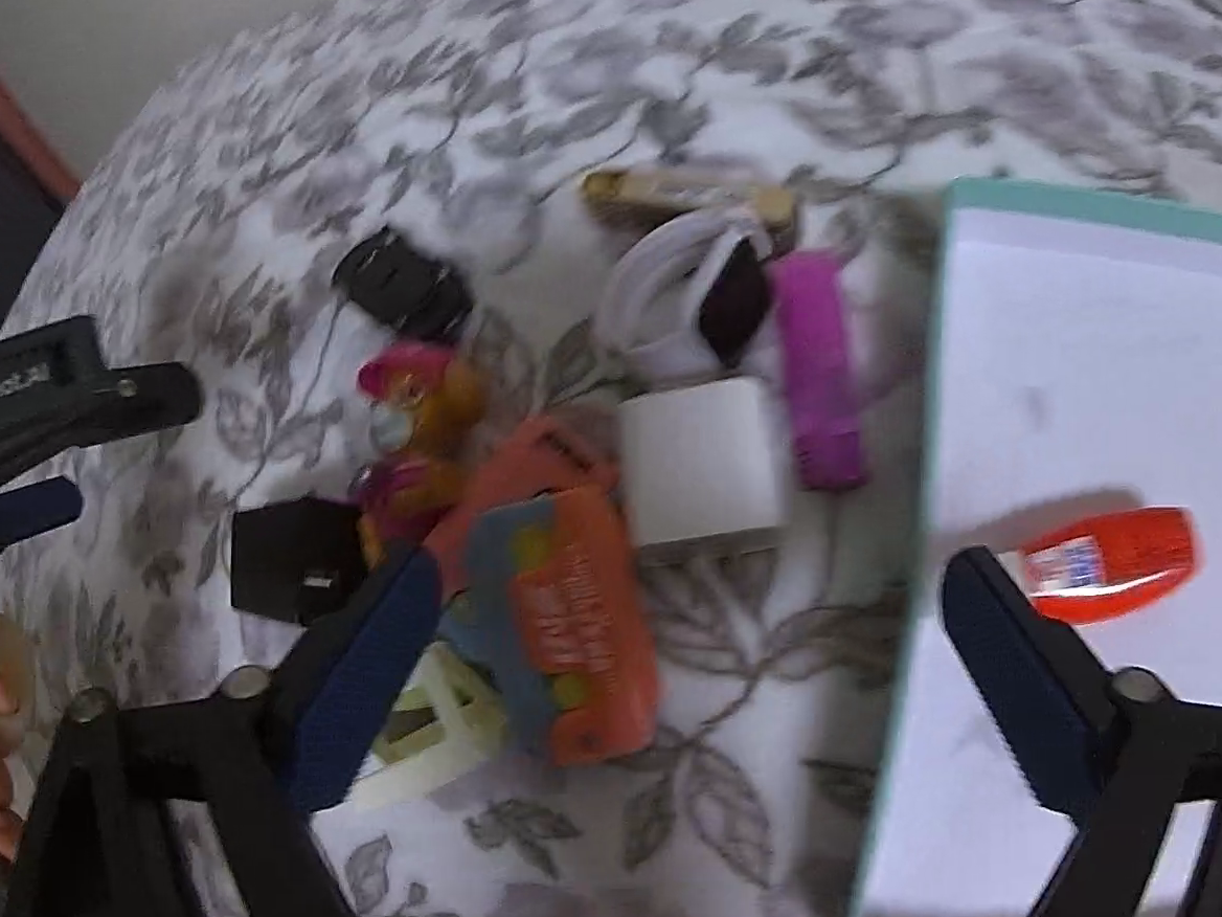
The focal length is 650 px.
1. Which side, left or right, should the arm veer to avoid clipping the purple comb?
left
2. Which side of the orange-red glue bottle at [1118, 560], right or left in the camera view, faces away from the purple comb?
right
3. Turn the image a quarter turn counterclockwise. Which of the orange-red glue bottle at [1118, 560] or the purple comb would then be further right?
the orange-red glue bottle
